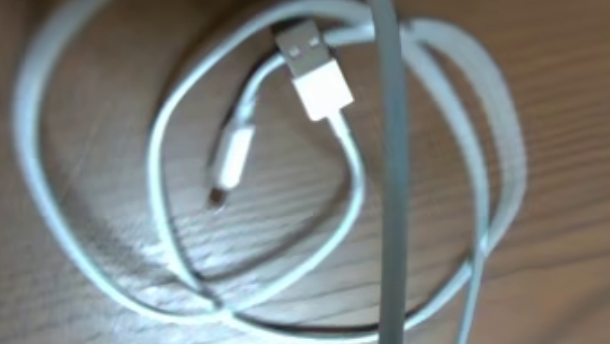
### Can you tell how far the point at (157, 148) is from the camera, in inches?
Roughly 6.6 inches.

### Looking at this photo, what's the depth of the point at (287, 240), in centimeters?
Roughly 18.4 centimeters.

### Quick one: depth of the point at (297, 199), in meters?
Roughly 0.181 meters.

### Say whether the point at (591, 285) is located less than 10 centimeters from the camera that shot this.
No.

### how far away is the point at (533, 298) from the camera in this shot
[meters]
Roughly 0.211 meters.

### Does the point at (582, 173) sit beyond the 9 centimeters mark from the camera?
Yes.

